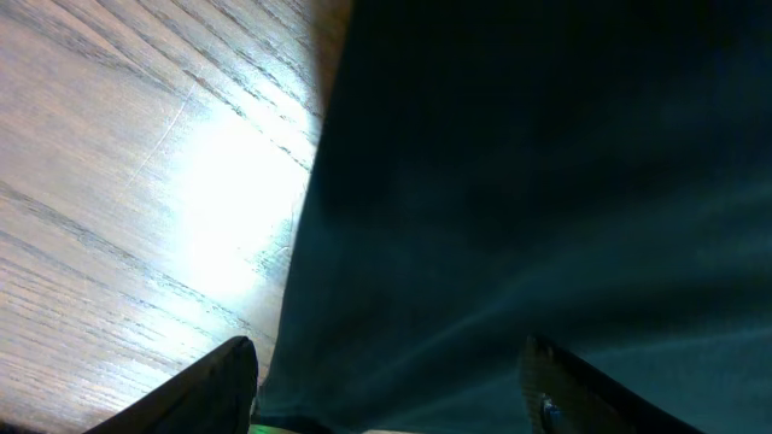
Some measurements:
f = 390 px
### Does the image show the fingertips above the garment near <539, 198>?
no

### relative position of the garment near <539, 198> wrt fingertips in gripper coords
5.3 cm right, then 1.8 cm up, then 5.5 cm forward

